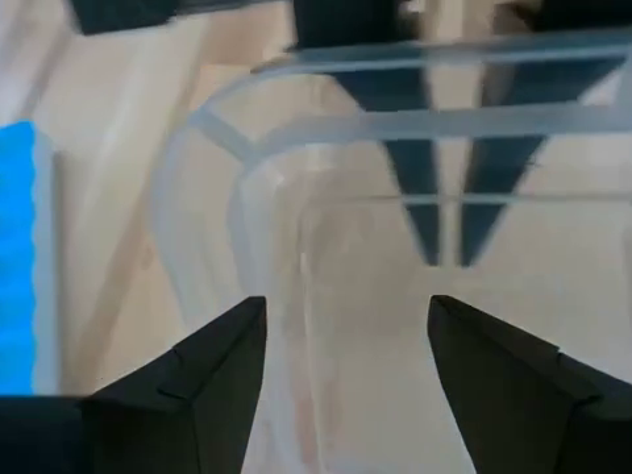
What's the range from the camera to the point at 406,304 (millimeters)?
The point at 406,304 sits about 229 millimeters away.
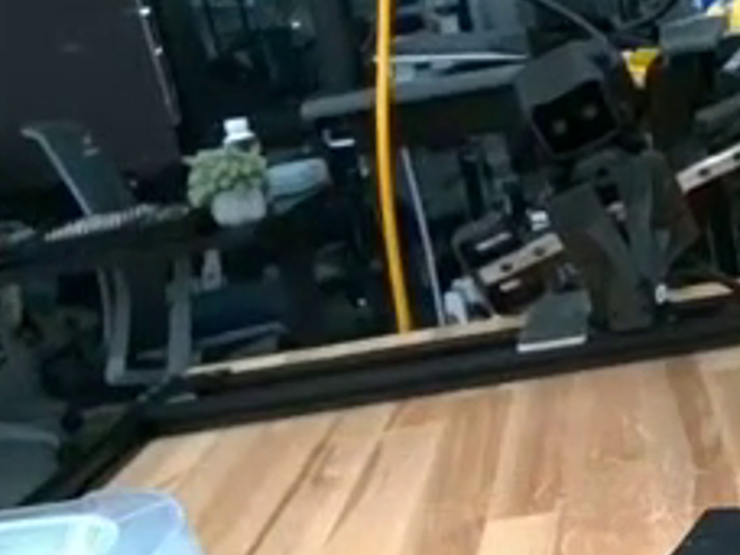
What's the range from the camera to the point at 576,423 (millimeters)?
The point at 576,423 sits about 656 millimeters away.
